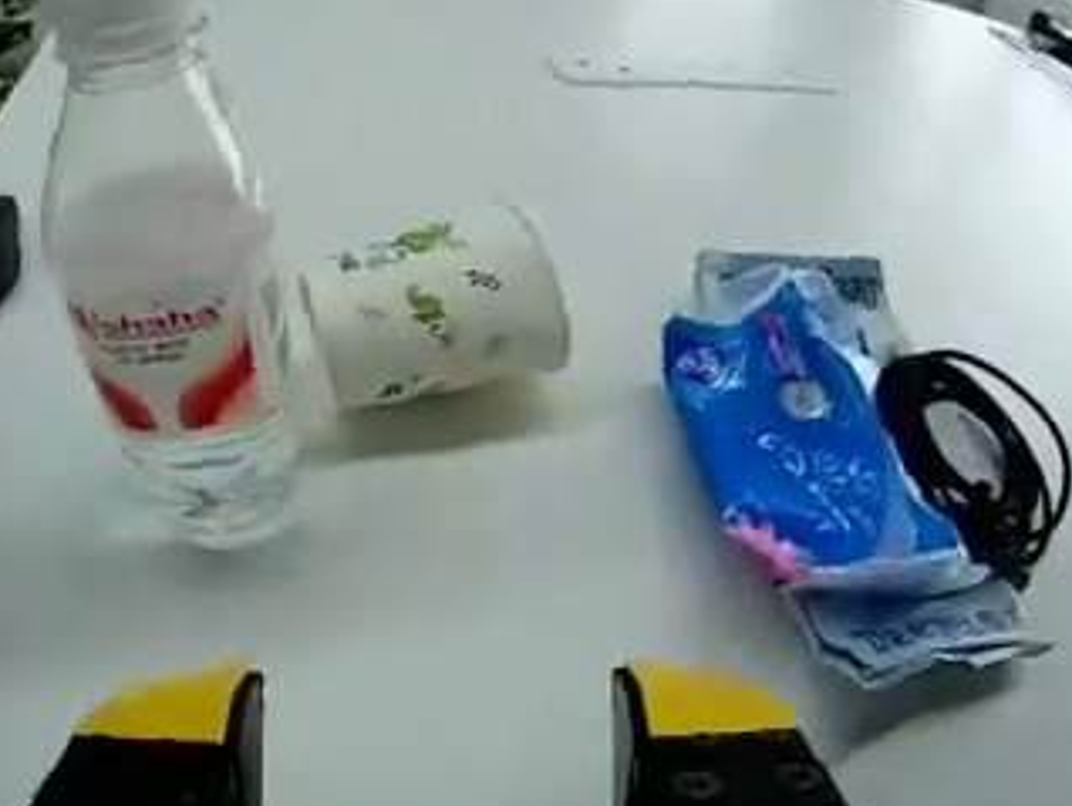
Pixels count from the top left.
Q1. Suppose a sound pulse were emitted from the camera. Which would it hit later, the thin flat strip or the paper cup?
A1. The thin flat strip

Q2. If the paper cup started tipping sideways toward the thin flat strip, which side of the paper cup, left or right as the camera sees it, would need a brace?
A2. Right

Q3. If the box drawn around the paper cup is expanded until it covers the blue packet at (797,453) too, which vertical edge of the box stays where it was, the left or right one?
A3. Left

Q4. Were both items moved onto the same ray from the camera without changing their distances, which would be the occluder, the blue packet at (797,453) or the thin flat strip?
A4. The blue packet

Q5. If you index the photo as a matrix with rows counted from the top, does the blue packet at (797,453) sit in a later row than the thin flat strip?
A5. Yes

